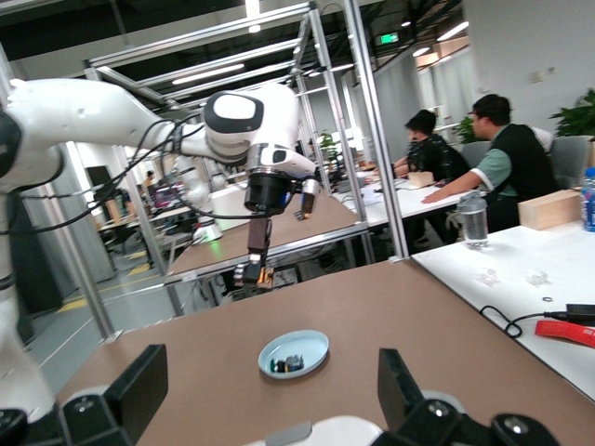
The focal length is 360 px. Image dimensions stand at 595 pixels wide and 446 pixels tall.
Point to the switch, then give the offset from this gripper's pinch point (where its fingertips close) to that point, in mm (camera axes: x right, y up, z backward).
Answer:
(253, 275), offset (-66, -24, -431)

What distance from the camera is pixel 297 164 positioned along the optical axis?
594 millimetres

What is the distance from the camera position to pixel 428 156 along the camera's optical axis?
104.30 inches

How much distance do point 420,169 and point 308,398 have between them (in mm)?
2296

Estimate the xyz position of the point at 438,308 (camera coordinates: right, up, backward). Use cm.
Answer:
(38.0, -23.0, -98.5)

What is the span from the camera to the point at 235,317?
1.249 meters

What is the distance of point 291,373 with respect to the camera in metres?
0.838

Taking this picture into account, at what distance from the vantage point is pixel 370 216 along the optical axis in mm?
2178

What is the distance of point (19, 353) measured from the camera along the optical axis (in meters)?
0.661

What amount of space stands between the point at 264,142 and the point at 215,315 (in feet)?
2.939

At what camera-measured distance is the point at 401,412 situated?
11.6 cm

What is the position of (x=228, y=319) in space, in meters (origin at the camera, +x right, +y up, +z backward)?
(-0.250, -0.331, -1.256)

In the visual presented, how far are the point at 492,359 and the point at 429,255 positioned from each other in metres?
0.622

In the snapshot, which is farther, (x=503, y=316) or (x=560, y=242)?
(x=560, y=242)

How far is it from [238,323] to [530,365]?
2.701 ft

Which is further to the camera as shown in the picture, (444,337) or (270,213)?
(444,337)

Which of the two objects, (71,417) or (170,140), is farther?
(170,140)

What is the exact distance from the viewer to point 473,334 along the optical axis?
836mm
